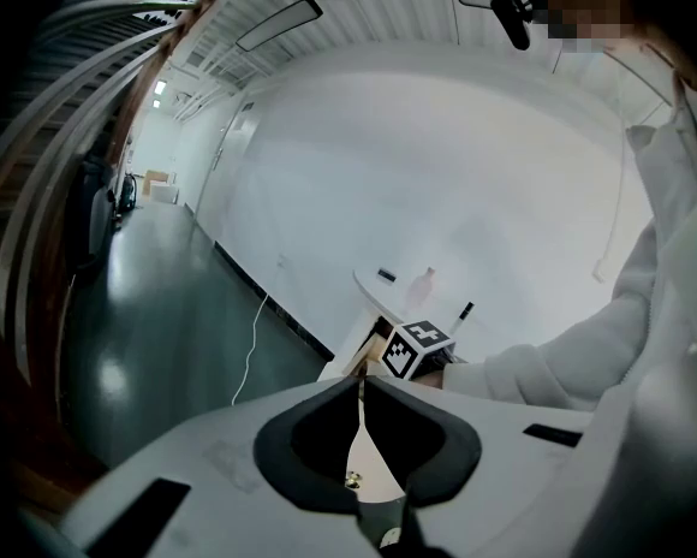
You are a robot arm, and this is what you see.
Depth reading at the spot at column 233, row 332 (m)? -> 0.99
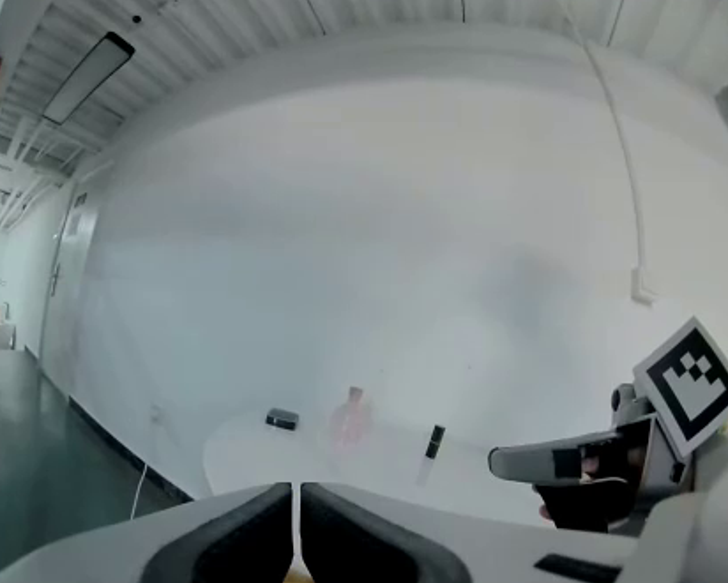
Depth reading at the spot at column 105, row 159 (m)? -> 1.65
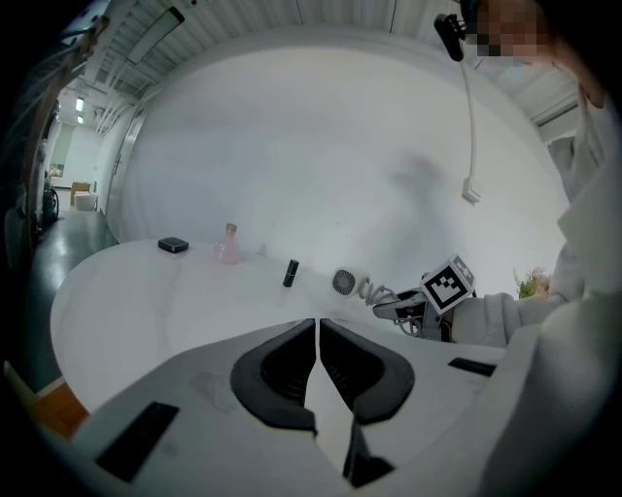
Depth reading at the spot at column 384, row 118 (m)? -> 0.47
